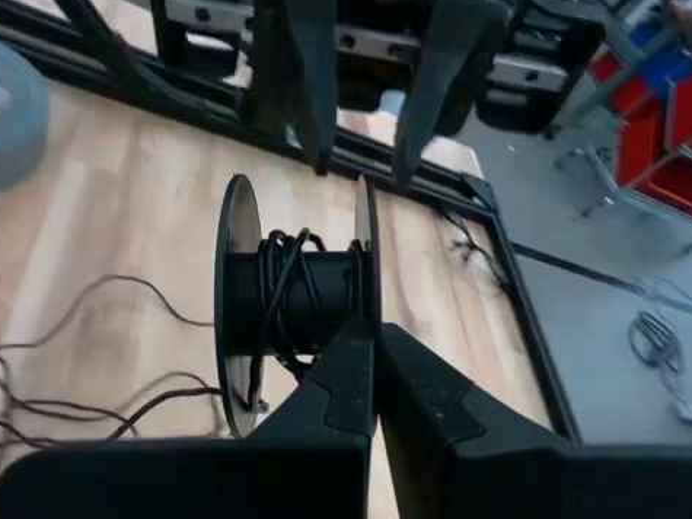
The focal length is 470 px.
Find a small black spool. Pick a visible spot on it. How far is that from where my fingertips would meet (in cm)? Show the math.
Where the fingertips would meet: at (375, 339), depth ~ 10.9 cm
Small black spool: at (290, 309), depth ~ 11.8 cm
Forward = object depth - fingertip depth = 11.8 - 10.9 = 0.9 cm
Right of the fingertips ~ -2.0 cm
Down from the fingertips ~ -0.6 cm
Total distance = sqrt(forward**2 + right**2 + down**2) = sqrt(0.9**2 + (-2.0)**2 + (-0.6)**2) = 2.3 cm
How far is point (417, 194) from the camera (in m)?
0.637
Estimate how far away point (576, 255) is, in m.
2.511
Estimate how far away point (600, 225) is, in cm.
287.5
